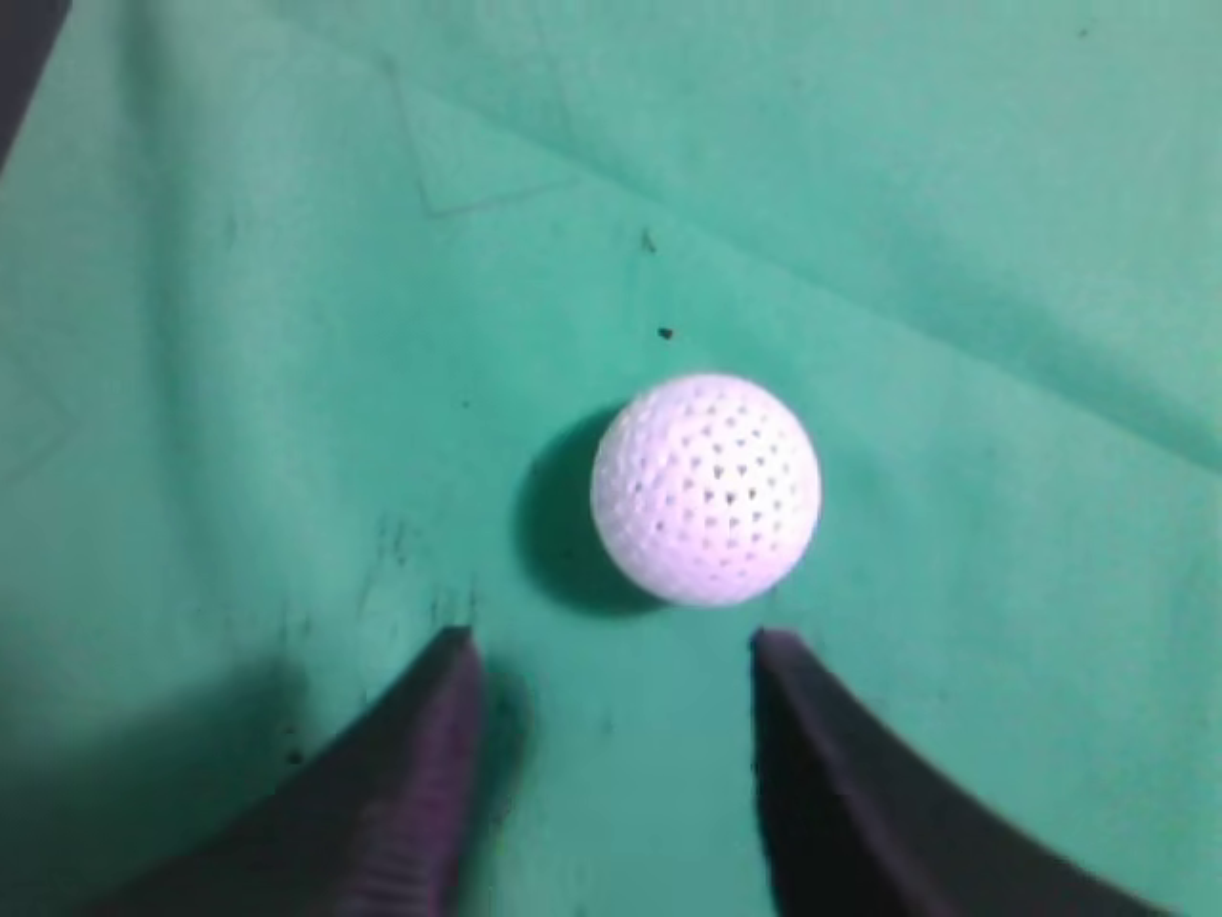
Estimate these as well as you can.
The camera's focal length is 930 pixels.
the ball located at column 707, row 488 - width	3.9 centimeters
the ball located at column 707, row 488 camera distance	14.9 centimeters
